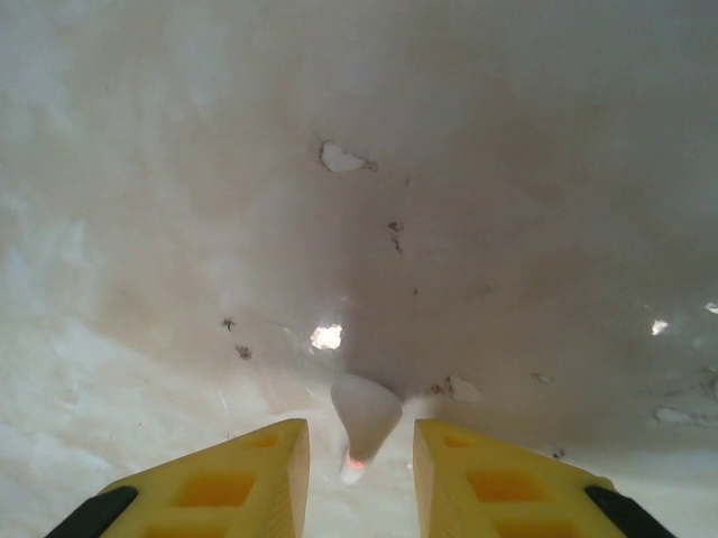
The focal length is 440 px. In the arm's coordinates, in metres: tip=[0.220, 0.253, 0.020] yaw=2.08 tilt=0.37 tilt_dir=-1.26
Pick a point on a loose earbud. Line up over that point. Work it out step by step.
Loose earbud: pixel (366, 410)
Where the gripper would land: (371, 422)
Error right in the image ≈ -0.001 m
Error up in the image ≈ 0.002 m
Image right, in the arm's axes = (cos(yaw), sin(yaw)) = (cos(2.08), sin(2.08)) = (-0.487, 0.873)
Image up, in the arm's axes = (-sin(yaw), cos(yaw)) = (-0.873, -0.487)
Move = error right × image right + error up × image up = -0.001 × (-0.487, 0.873) + 0.002 × (-0.873, -0.487) = (-0.001, -0.002) m
Goal = tip + move = (0.220, 0.253) + (-0.001, -0.002) = (0.219, 0.251) m
Length of the move = √((-0.001)² + (-0.002)²) = 0.002 m
Lined up already (within 0.02 m)? 0.002 < 0.02, so yes
